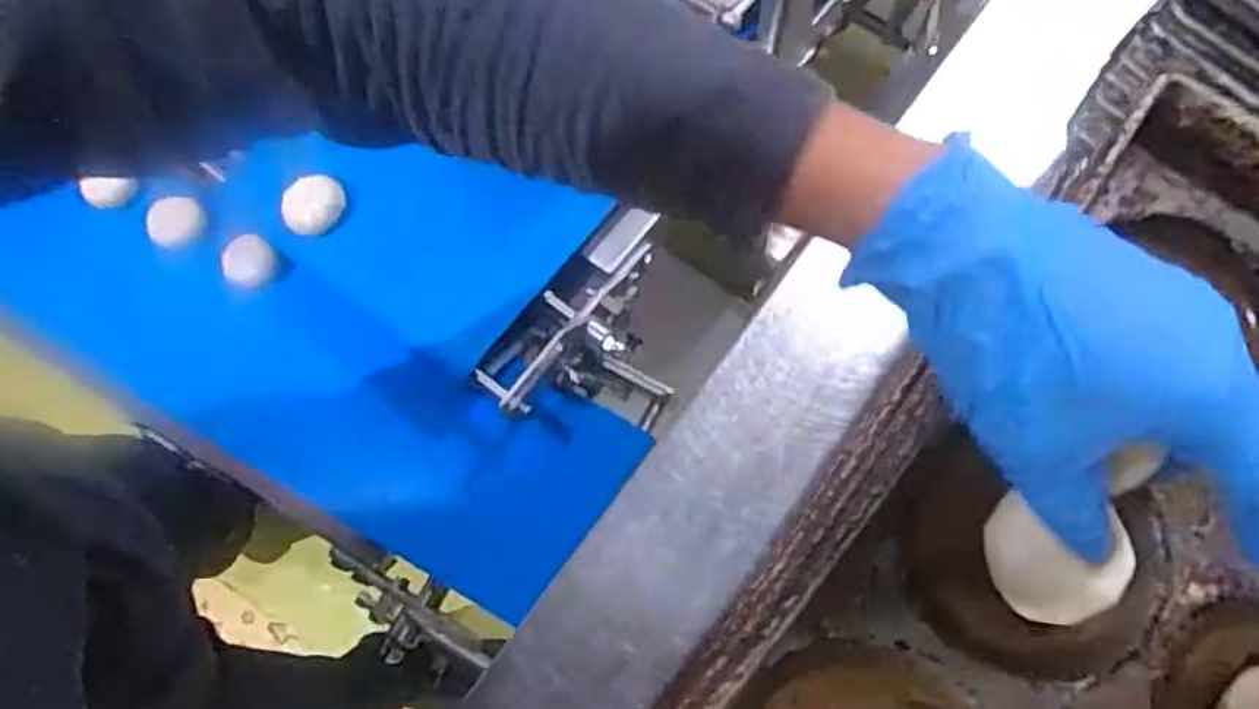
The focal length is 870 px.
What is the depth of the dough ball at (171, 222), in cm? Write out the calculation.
Edges: (144, 222), (205, 222)
True size ≈ 6.0 cm
Size in pixels = 205 − 144 = 61 px
Distance = focal length × true size ÷ size in pixels = 870 × 6.0 ÷ 61 = 85.6 cm
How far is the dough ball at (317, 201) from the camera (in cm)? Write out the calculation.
Edges: (280, 205), (347, 205)
True size ≈ 5.9 cm
Size in pixels = 347 − 280 = 67 px
Distance = focal length × true size ÷ size in pixels = 870 × 5.9 ÷ 67 = 76.6 cm
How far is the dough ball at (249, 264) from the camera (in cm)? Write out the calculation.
Edges: (220, 261), (278, 261)
True size ≈ 5.6 cm
Size in pixels = 278 − 220 = 58 px
Distance = focal length × true size ÷ size in pixels = 870 × 5.6 ÷ 58 = 84.0 cm
